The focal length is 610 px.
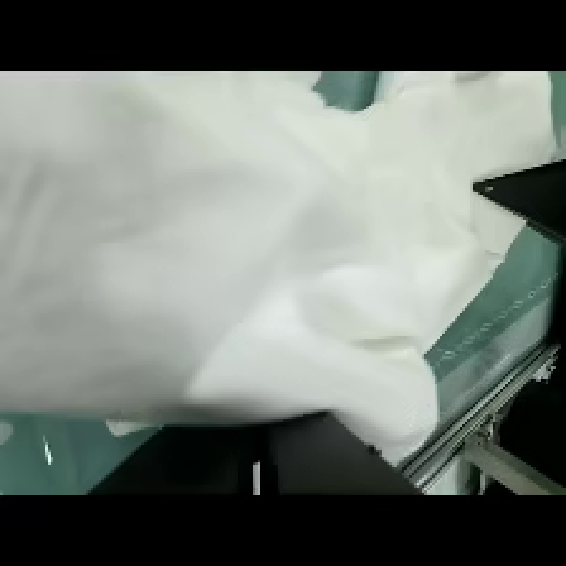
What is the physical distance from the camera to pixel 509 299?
0.555 meters

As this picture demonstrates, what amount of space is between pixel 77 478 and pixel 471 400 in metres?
0.390

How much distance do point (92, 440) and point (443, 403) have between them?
0.330 metres

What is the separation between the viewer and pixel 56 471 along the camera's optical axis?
22.8 centimetres

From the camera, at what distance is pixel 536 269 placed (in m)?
0.595

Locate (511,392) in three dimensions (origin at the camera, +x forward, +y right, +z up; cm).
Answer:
(58.3, 23.8, -9.6)

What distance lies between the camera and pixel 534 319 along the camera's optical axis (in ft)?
2.025

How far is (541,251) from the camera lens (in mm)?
594

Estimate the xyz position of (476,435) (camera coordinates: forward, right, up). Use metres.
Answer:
(0.540, 0.189, -0.128)

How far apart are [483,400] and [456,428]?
5.5 cm

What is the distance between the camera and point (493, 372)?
56.2cm

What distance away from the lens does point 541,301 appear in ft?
2.049

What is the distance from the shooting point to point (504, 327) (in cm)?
55.8

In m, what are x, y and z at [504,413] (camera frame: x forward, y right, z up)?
(0.577, 0.229, -0.115)

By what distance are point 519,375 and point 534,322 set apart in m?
0.059

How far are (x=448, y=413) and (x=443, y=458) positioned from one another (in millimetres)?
38

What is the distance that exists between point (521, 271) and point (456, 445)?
17.7cm

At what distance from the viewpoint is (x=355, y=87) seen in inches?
12.04
